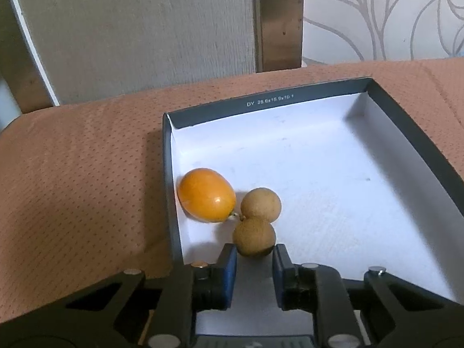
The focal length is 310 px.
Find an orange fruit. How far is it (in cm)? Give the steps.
Position in the image: (206, 196)
Opposite edges: (182, 177), (230, 213)
Apparent size = √((230 − 182)² + (213 − 177)²) = 60 px
True size ≈ 3.7 cm
Depth = focal length × true size ÷ apparent size = 310 × 3.7 ÷ 60 = 19.1 cm
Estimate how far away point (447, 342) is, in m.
0.052
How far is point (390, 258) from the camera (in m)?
0.173
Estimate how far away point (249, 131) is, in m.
0.236
